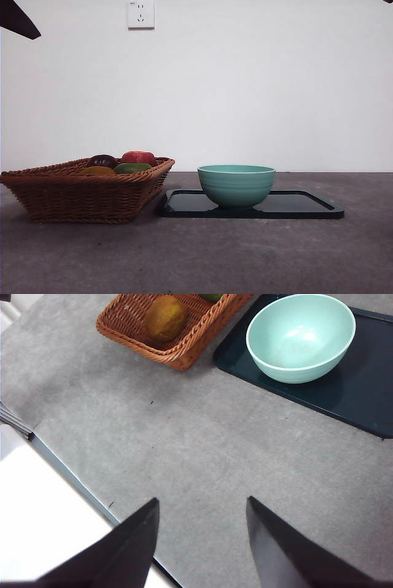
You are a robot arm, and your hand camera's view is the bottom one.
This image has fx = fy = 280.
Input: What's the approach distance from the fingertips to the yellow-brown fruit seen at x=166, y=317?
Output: 35.3 cm
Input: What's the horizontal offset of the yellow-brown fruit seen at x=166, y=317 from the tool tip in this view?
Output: 5.2 cm left
